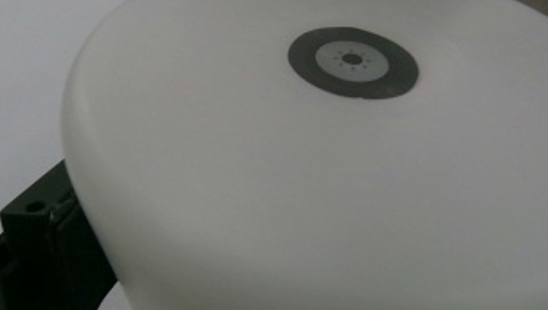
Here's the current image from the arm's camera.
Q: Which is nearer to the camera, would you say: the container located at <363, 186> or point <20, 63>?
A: That's the container located at <363, 186>.
